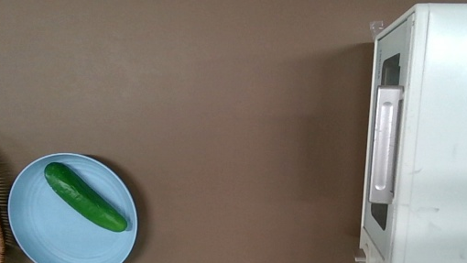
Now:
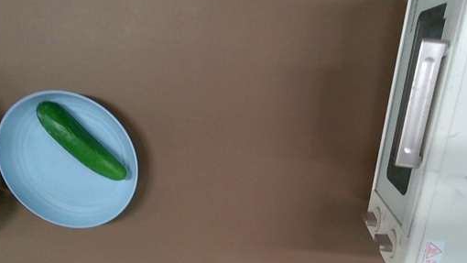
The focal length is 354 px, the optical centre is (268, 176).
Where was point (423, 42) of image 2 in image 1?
[380, 89]
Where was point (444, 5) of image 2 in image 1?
[398, 54]
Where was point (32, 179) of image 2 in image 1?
[40, 235]
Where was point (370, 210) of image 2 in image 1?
[361, 247]
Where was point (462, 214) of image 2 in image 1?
[439, 245]
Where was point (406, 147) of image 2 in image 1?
[376, 184]
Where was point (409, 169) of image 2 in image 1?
[386, 205]
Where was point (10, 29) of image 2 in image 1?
[23, 102]
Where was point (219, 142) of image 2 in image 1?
[212, 190]
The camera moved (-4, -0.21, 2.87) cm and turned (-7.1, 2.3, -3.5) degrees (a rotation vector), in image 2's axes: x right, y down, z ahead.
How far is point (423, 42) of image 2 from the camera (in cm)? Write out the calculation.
Match in image 1: (380, 89)
Lens distortion: small
Corrected for the turn = (380, 89) rotated by (7.1, -2.3, 3.5) degrees = (375, 49)
Parallax in x = 375 - 423 = -48 px
Pixels from centre = 375 - 268 = 107 px
Depth = (focal length * move right - pixels from centre * move ahead) / parallax = (354 * (-4) - 107 * 2.87) / (-48) = (-1416 - 307.09) / (-48) = -1723.09 / (-48) = 35.9 cm
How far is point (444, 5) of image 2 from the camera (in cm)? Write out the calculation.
Match in image 1: (398, 54)
Lens distortion: small
Corrected for the turn = (398, 54) rotated by (7.1, -2.3, 3.5) degrees = (397, 13)
Parallax in x = 397 - 444 = -47 px
Pixels from centre = 397 - 268 = 129 px
Depth = (focal length * move right - pixels from centre * move ahead) / parallax = (354 * (-4) - 129 * 2.87) / (-47) = (-1416 - 370.23) / (-47) = -1786.23 / (-47) = 38.0 cm
